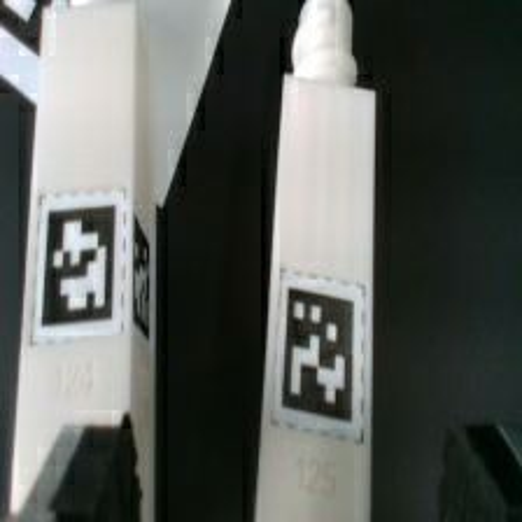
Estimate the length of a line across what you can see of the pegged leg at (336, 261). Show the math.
Physical size ≈ 3.0 cm
Opposite edges: (273, 260), (371, 262)
Size in the image = √((371 - 273)² + (262 - 260)²) = 98 px
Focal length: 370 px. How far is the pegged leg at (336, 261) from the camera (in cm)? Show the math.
Distance from the camera = focal length × physical size / size in the image = 370 × 3.0 / 98 = 11.3 cm
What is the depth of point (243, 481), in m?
0.128
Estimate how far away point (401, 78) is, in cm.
16.0
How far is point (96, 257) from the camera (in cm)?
10.9
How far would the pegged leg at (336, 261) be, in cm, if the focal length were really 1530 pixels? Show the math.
Distance from the camera = focal length × physical size / size in the image = 1530 × 3.0 / 98 = 46.8 cm
